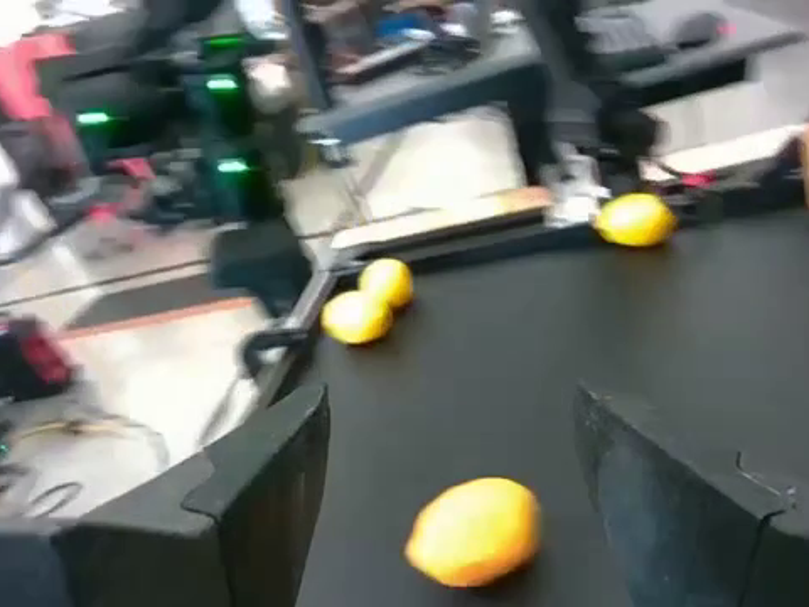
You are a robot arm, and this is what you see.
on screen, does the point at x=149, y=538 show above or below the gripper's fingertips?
below
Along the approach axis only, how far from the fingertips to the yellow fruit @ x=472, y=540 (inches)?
5.7 inches
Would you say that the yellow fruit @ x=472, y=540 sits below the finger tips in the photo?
yes
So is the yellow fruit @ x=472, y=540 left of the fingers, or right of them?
right
